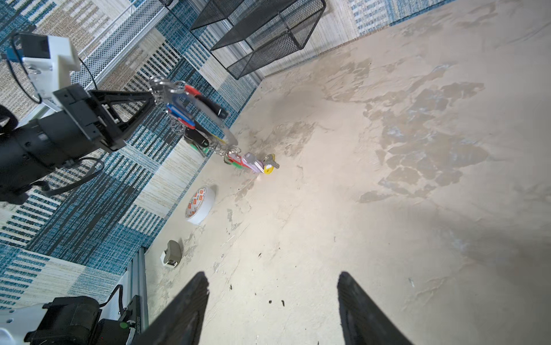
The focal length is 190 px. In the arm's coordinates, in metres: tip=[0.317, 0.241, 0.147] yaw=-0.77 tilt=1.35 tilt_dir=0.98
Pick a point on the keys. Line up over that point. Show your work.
Keys: at (269, 167)
Spot straight below the gripper: (369, 325)
Offset right in the picture ≈ -0.106 m
Offset up in the picture ≈ 0.256 m
Picture right, in the arm's axes = (cos(yaw), sin(yaw)) = (cos(-0.77), sin(-0.77)) = (0.718, -0.696)
Picture up, in the arm's axes = (-sin(yaw), cos(yaw)) = (0.696, 0.718)
Move = offset right * picture right + offset up * picture up = -0.106 * (0.718, -0.696) + 0.256 * (0.696, 0.718) = (0.102, 0.258) m
Target = tip + move = (0.317, 0.241) + (0.102, 0.258) = (0.419, 0.499) m
Distance to move = sqrt(0.102^2 + 0.258^2) = 0.277 m
Lined up already (within 0.02 m)? 0.277 >= 0.02, so no
